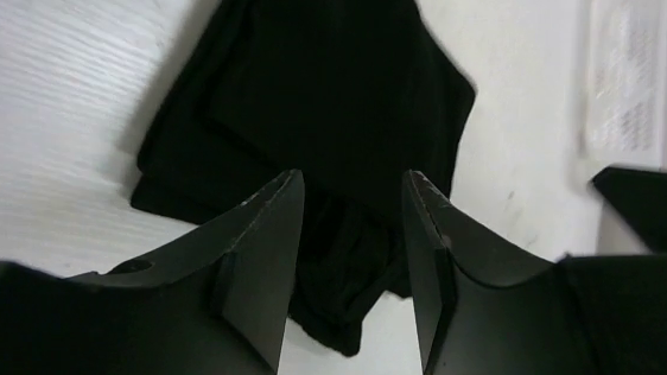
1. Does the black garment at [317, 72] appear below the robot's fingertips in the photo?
No.
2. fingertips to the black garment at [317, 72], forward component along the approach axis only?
It's 9.2 centimetres.
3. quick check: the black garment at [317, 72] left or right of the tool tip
Should be left.
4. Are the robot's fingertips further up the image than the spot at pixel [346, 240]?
Yes.
